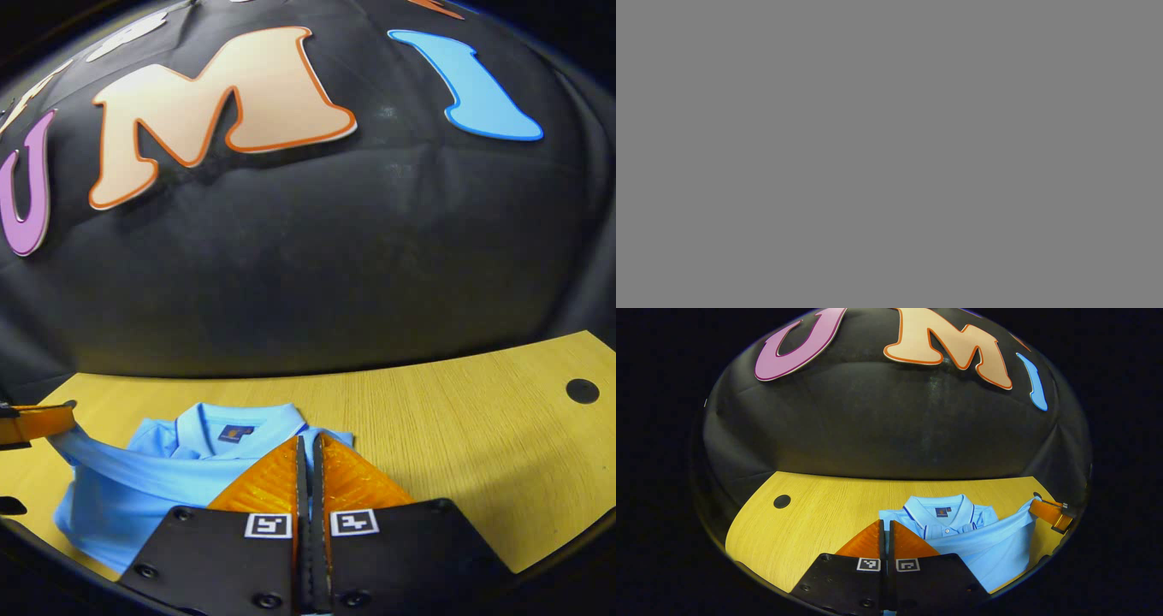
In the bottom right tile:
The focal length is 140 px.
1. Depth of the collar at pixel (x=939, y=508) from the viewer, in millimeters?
275 millimeters
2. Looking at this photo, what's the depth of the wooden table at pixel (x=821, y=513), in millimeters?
257 millimeters
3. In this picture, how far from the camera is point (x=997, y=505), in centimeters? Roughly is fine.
27 centimeters
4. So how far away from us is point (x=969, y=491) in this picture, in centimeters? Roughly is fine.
33 centimeters
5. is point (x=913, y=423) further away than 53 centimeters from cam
no
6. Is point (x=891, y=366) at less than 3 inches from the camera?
no
